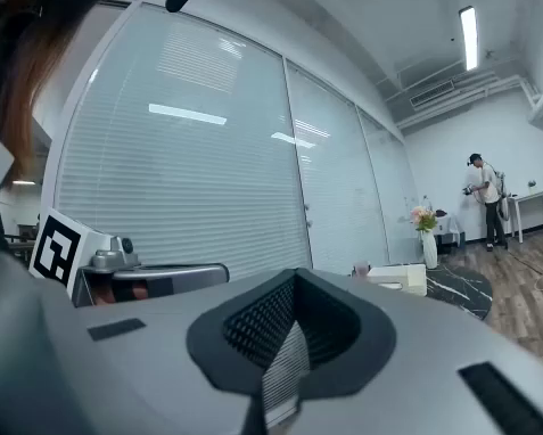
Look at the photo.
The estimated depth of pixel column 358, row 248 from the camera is 122.8 centimetres.
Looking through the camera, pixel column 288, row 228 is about 89.3 centimetres away.
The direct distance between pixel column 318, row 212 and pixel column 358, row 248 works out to 51.5 centimetres.
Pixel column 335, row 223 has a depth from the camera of 109.8 centimetres.
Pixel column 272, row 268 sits 82.4 centimetres from the camera.
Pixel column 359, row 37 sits 136.5 centimetres from the camera.
